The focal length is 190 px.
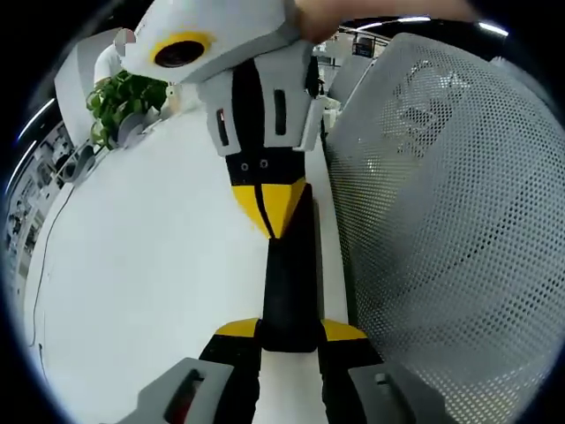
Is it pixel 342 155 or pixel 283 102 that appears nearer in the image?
pixel 283 102

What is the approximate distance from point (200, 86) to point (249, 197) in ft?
0.29

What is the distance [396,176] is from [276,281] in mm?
123

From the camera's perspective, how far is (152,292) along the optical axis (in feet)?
0.43

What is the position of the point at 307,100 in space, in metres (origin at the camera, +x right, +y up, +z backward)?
(0.008, 0.066, -0.078)

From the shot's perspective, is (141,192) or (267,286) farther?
(141,192)

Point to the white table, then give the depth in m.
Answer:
[141, 266], 0.145 m

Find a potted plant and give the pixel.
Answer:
(124, 93)

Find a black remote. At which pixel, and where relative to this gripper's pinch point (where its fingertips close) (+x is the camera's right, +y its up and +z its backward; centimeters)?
[290, 283], offset (0.1, 1.2, -0.3)

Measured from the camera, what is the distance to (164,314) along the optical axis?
12.1 cm

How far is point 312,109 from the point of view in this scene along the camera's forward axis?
8.2 centimetres

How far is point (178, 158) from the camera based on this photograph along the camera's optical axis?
24.9cm

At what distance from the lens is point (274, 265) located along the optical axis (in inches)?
5.35

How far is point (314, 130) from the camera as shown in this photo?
0.09m

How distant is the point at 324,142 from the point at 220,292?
0.809 ft

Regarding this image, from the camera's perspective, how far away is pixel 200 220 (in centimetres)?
17.7

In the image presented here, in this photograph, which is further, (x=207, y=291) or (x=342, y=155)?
(x=342, y=155)

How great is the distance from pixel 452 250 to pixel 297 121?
112 millimetres

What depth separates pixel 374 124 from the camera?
15.2 cm

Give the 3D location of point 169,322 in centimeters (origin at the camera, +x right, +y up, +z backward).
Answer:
(-10.4, -7.9, -11.8)
